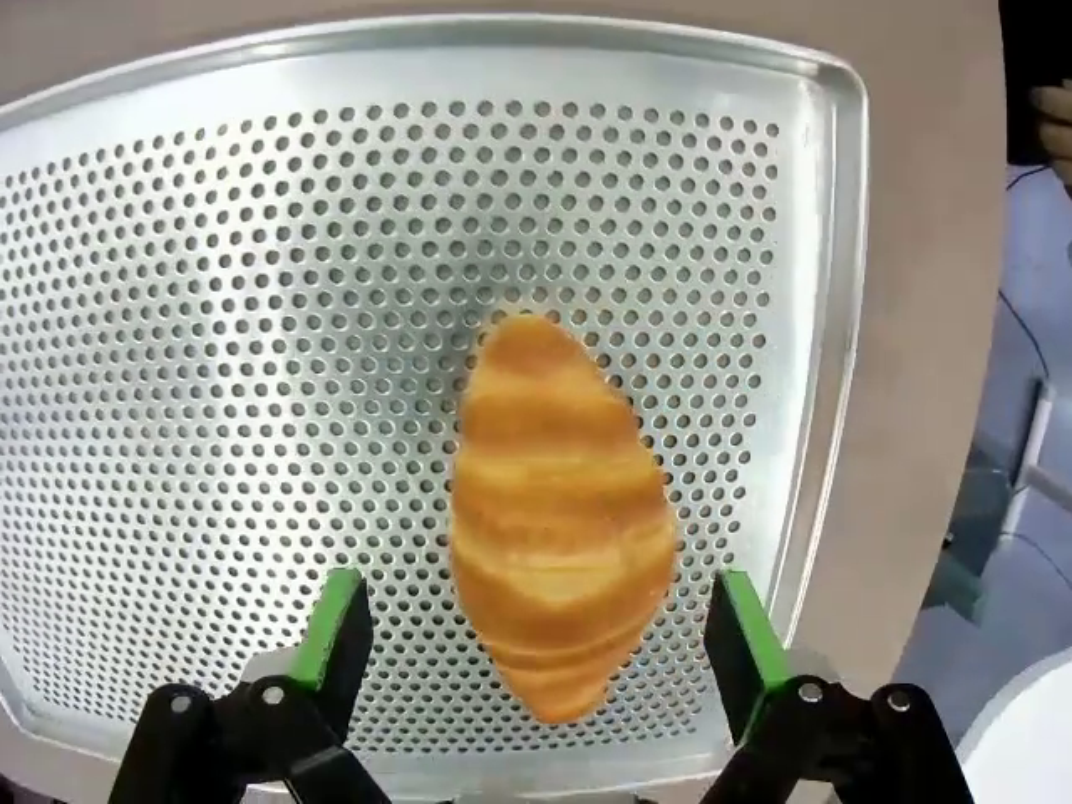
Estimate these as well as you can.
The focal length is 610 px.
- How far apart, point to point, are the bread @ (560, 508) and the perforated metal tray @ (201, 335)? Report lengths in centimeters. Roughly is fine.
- 13 cm.
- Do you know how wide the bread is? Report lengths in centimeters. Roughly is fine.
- 7 cm.
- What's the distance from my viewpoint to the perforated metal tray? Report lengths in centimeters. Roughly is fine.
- 17 cm.
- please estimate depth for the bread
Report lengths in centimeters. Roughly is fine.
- 15 cm.
